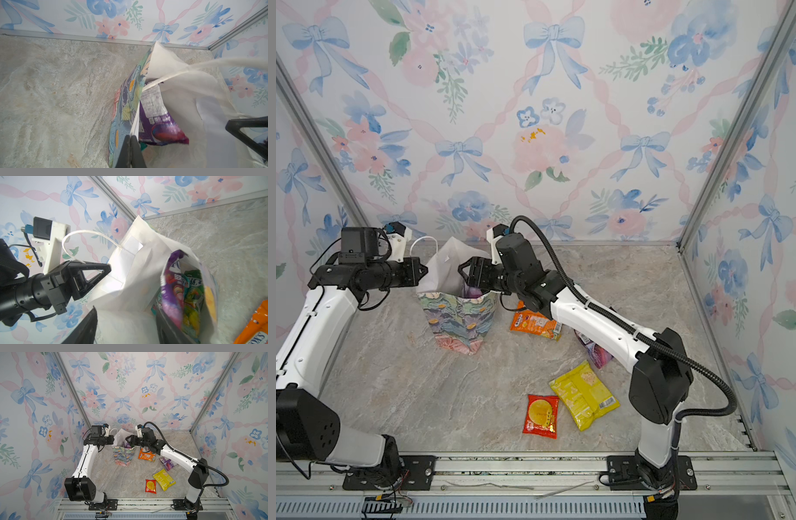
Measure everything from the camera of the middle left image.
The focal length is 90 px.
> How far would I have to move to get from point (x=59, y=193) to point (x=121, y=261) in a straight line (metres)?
0.463 metres
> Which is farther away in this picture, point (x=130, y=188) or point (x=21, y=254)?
point (x=130, y=188)
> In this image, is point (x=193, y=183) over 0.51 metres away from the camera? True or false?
false
